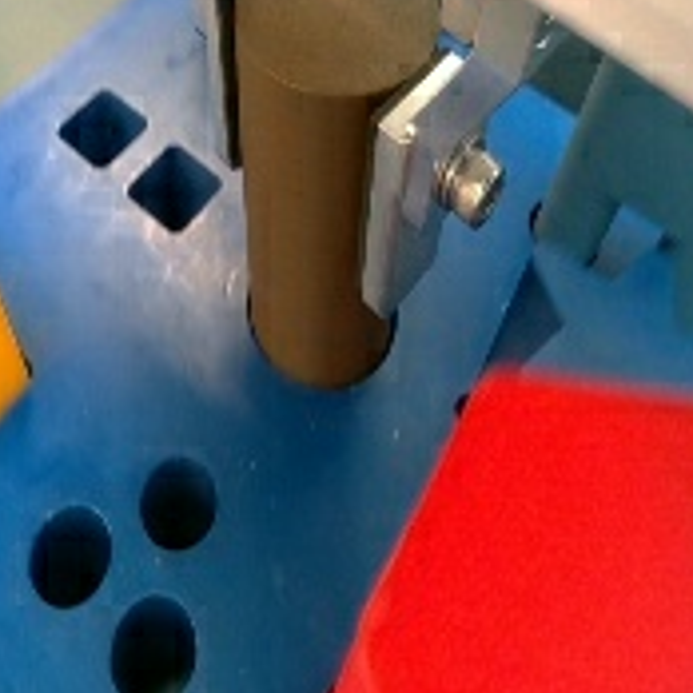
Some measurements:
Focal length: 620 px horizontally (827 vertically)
| the surface at (240, 221) depth estimate (cm) | 19 |
| the surface at (69, 252) depth estimate (cm) | 18 |
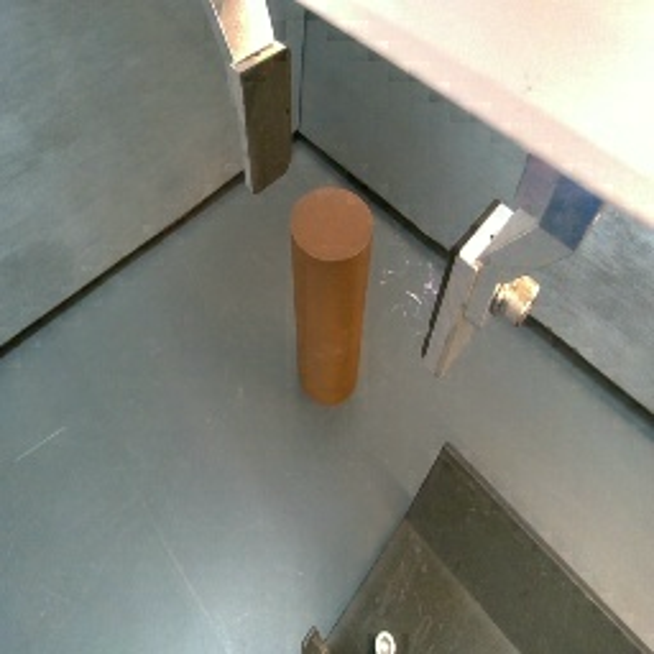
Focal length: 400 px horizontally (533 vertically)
| the surface at (509, 604) depth estimate (cm) | 19 |
| the surface at (576, 49) depth estimate (cm) | 7 |
